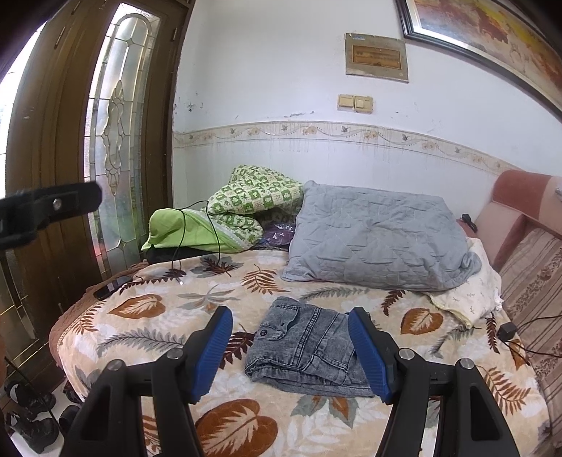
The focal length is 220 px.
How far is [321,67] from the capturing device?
0.945 meters

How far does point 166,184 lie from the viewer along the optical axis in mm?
1234

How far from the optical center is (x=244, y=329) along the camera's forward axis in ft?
1.503

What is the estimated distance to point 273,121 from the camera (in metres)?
1.100

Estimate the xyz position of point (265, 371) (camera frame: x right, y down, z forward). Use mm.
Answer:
(-26, 229, 304)

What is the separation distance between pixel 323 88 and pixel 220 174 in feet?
2.495

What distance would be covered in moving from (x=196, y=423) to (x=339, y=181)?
109.2 centimetres

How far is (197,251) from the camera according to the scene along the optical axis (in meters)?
0.747

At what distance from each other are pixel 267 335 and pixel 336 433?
0.711 ft

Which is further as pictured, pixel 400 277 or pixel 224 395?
pixel 400 277

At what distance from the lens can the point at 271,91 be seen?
3.472 ft

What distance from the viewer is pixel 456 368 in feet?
0.183

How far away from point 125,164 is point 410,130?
4.792 feet

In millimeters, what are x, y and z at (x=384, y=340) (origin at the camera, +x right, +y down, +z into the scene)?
(47, 50, 83)

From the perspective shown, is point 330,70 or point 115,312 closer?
point 115,312

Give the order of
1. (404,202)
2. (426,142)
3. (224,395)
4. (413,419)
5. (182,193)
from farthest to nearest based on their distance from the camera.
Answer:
(182,193) → (426,142) → (404,202) → (224,395) → (413,419)

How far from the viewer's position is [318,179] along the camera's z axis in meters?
1.103
